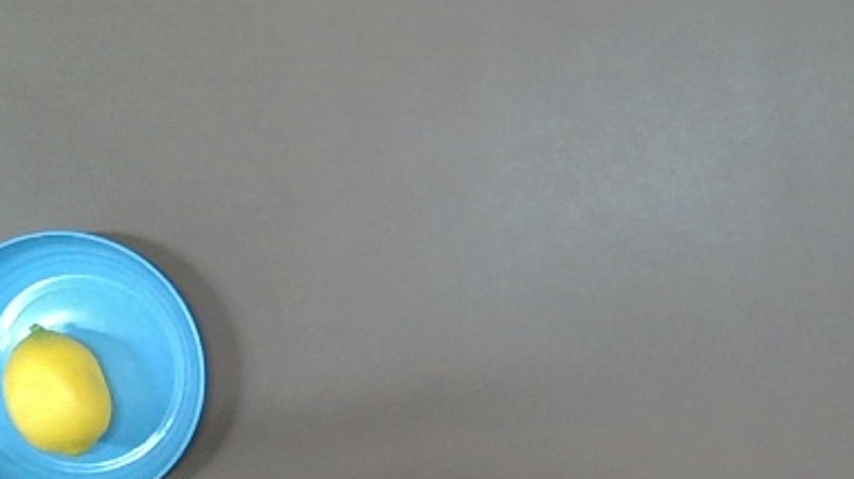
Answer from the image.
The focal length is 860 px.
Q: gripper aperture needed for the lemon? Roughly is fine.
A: 77 millimetres.
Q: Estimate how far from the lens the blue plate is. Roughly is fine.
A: 608 millimetres.
